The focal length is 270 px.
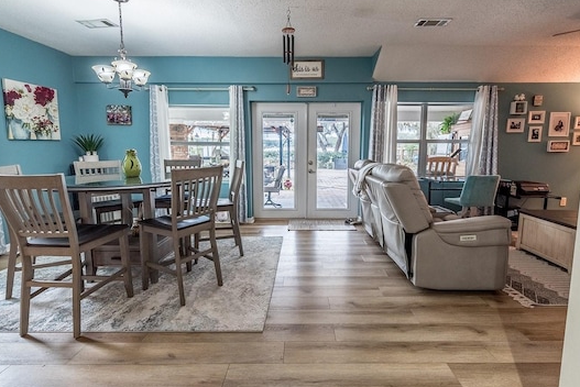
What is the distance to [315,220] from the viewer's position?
4.72 meters

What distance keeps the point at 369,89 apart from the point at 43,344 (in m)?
4.61

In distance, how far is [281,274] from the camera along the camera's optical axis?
9.00 feet

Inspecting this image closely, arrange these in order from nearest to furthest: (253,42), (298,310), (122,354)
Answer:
(122,354), (298,310), (253,42)

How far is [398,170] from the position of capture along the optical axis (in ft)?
7.49

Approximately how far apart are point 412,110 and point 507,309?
11.2 feet

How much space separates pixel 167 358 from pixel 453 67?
4.91 metres

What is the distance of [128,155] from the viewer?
2.86 meters

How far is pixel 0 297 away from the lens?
2384mm

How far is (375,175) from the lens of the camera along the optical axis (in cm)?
271

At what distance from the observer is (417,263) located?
229 cm

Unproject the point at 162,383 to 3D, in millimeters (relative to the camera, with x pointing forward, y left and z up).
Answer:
(1525, 665, -989)

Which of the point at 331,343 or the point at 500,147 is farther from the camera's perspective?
the point at 500,147

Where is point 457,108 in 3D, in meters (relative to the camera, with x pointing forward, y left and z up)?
(4.53, -2.88, 1.47)

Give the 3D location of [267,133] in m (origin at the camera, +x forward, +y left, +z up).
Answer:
(4.70, 0.37, 1.05)

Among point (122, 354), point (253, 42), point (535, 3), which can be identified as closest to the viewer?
point (122, 354)

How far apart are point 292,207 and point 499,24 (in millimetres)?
3784

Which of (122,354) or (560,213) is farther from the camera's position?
(560,213)

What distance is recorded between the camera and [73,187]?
7.35ft

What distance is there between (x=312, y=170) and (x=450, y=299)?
293cm

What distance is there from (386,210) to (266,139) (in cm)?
273

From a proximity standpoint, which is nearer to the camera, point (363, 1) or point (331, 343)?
point (331, 343)

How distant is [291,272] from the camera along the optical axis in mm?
2788
